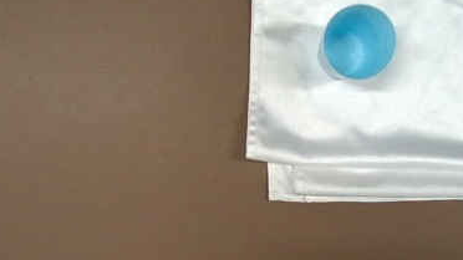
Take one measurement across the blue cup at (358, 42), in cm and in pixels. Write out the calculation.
True size ≈ 8.5 cm
Edges: (321, 42), (395, 42)
Size in the image = 395 − 321 = 74 px
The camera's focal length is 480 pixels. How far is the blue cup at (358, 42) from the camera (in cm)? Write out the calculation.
Depth = focal length × true size / size in the image = 480 × 8.5 / 74 = 55.1 cm
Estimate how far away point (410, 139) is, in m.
0.574
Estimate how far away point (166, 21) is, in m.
0.572
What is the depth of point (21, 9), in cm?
57.3
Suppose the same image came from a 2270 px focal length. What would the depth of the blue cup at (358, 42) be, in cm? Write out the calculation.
Depth = focal length × true size / size in the image = 2270 × 8.5 / 74 = 260.7 cm
